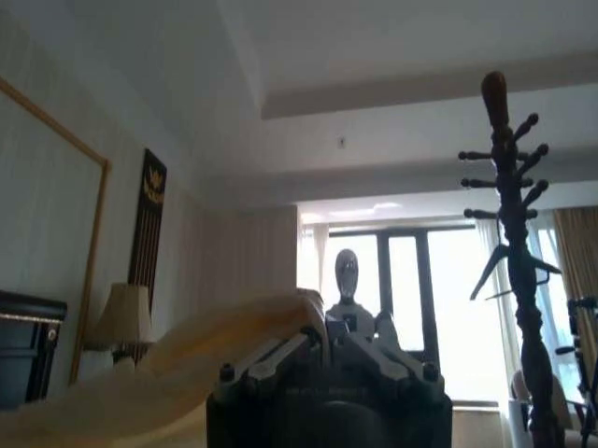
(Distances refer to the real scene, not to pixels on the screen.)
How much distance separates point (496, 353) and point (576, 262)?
132.6cm

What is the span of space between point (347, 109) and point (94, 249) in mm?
2088

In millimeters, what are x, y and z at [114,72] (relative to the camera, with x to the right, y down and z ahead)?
(-1404, -885, 2250)

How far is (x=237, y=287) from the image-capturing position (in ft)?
11.618

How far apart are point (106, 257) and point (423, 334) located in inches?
151.01

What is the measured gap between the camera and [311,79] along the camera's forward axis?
252.5 cm

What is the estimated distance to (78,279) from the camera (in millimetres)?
1942

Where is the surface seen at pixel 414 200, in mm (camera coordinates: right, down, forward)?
(1321, -263, 3569)

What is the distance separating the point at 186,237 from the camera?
10.784 feet

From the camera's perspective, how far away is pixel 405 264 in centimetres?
451.2

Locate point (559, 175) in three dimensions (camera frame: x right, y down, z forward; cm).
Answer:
(272.0, -42.9, 318.4)

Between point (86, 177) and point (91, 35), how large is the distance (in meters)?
0.715

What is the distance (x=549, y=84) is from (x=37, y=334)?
3.711 meters

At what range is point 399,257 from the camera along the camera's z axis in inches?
179.42

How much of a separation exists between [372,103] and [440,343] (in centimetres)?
287.1

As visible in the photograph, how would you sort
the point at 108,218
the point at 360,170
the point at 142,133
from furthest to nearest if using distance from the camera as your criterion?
the point at 360,170 → the point at 142,133 → the point at 108,218

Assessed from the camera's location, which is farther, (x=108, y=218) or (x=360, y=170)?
(x=360, y=170)

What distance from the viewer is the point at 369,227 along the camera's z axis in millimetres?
4628

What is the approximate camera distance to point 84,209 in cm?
201.0

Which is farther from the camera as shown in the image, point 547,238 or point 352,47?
point 547,238

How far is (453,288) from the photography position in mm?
4313

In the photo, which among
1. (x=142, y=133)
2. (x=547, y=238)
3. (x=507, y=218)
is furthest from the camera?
(x=547, y=238)

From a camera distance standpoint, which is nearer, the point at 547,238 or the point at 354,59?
the point at 354,59
